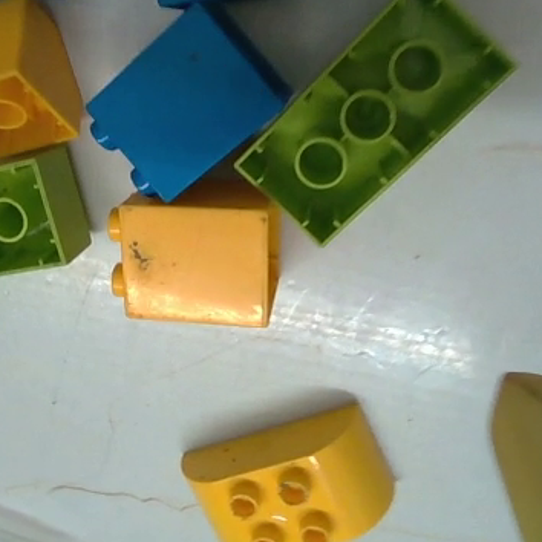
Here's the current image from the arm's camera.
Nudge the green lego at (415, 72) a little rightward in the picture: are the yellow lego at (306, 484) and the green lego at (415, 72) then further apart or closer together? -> Further apart.
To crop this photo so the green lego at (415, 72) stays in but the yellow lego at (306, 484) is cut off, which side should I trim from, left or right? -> Left.
